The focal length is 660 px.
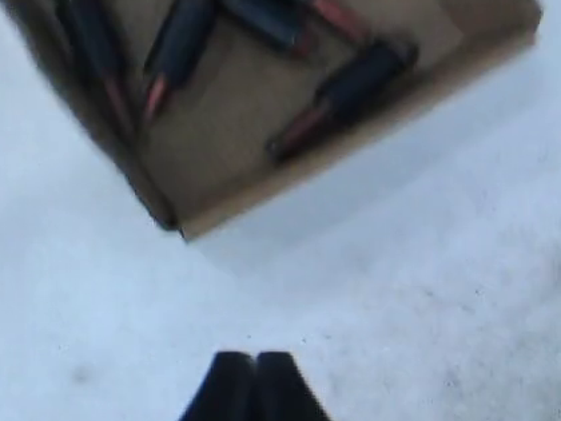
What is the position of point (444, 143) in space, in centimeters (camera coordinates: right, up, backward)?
(6.8, 2.8, -28.0)

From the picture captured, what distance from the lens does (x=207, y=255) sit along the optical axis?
0.26 metres

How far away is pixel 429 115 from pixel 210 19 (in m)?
0.10

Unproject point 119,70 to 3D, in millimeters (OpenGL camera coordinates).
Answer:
(-61, 53, -247)

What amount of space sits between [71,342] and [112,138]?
0.08 metres

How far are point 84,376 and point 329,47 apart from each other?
0.16 meters

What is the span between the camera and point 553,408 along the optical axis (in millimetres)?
286

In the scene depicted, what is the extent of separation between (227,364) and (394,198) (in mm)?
181

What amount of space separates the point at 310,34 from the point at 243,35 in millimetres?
27

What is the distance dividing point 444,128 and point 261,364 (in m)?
0.20

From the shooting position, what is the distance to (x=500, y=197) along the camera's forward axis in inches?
11.16

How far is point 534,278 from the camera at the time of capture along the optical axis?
285 mm

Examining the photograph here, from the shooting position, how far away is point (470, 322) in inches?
11.05

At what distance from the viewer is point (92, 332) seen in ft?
0.84

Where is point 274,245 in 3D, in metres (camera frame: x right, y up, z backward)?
(-0.002, -0.014, -0.268)

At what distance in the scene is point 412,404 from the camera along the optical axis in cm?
27.6

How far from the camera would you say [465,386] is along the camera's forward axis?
280 mm

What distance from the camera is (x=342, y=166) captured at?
27.3cm
